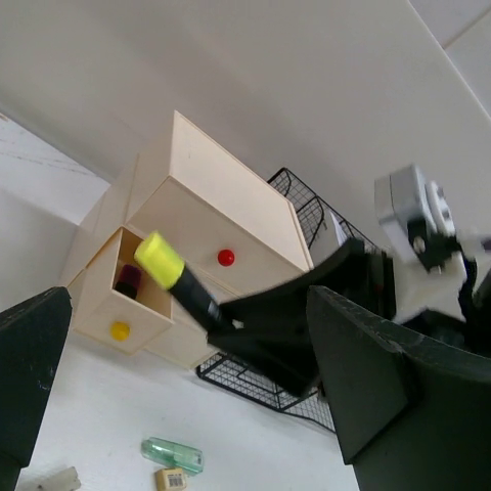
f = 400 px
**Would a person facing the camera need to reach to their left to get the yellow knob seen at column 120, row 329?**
No.

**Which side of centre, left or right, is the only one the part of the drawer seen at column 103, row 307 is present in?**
Left.

